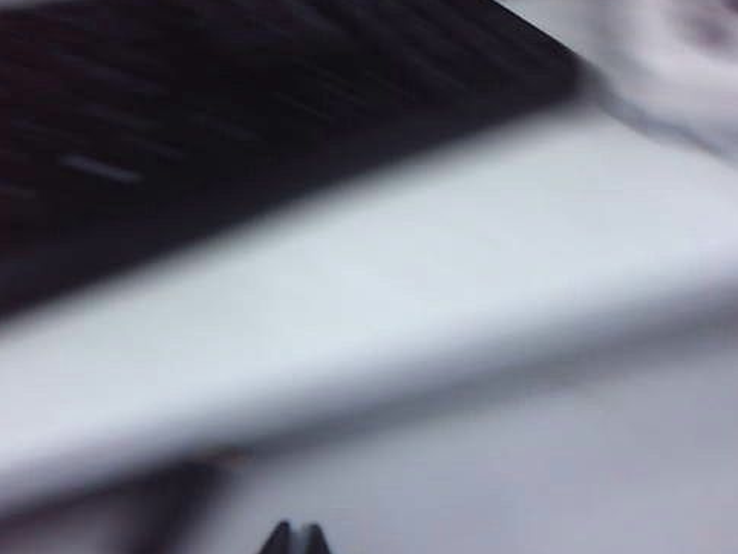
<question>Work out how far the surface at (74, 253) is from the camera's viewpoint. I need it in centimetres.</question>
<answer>about 18.9 centimetres</answer>
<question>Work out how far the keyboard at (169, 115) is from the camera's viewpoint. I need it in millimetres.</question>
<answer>about 232 millimetres</answer>
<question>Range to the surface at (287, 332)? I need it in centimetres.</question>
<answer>about 19.3 centimetres</answer>
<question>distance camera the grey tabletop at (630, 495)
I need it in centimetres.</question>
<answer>about 21.7 centimetres</answer>
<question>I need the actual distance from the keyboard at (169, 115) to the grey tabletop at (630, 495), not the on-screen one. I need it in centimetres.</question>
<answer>about 19.1 centimetres</answer>
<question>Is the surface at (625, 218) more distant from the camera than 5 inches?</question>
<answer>yes</answer>
